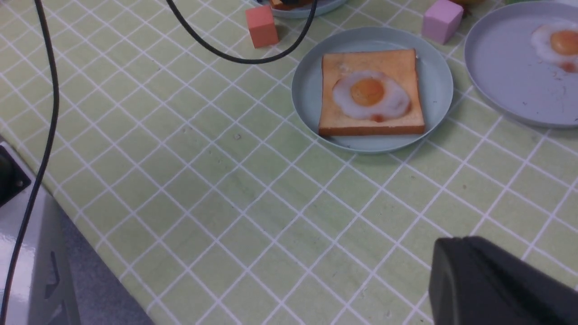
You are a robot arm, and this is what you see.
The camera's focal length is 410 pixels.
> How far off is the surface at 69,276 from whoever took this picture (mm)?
538
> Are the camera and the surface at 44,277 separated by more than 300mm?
Yes
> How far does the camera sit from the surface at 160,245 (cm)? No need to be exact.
43
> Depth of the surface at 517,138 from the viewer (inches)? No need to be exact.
18
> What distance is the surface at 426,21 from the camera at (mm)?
514
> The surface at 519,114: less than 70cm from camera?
Yes
